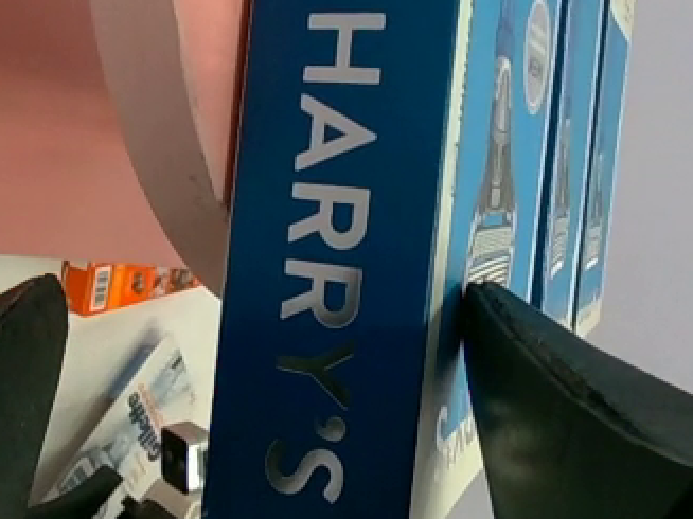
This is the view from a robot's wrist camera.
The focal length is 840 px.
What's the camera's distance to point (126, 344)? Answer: The camera is 73.2 cm from point (126, 344).
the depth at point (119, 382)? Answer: 73.3 cm.
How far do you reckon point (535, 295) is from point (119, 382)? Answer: I get 55.9 cm.
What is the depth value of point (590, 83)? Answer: 30.4 cm.
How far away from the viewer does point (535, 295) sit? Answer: It's roughly 24.4 cm from the lens.
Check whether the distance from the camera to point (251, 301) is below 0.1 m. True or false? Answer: False.
